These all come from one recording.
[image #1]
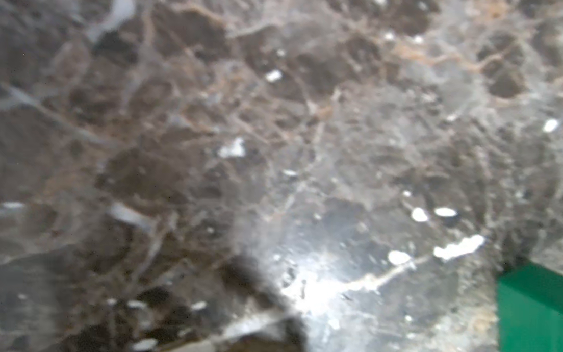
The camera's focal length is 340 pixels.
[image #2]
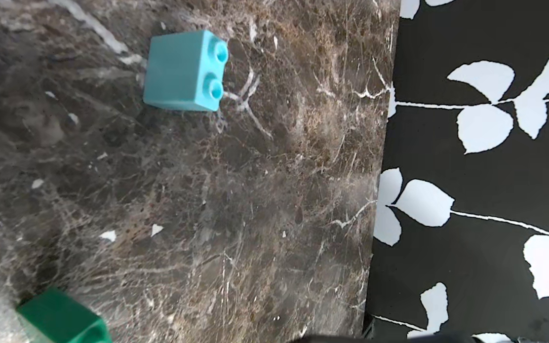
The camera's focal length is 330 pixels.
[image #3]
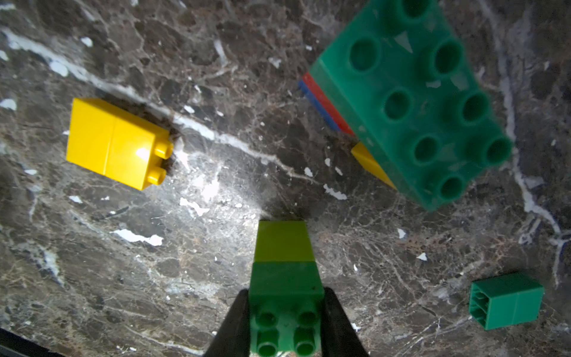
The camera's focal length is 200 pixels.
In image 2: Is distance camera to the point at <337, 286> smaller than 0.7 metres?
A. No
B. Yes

B

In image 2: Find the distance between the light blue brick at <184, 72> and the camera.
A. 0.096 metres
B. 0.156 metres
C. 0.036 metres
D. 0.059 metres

B

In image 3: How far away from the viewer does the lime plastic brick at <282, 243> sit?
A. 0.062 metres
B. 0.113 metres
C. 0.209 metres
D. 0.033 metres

B

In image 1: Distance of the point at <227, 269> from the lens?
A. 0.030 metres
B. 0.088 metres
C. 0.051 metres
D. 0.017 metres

B

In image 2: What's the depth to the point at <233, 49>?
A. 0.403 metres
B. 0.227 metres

B

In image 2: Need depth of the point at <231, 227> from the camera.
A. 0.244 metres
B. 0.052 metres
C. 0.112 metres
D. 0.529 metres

A

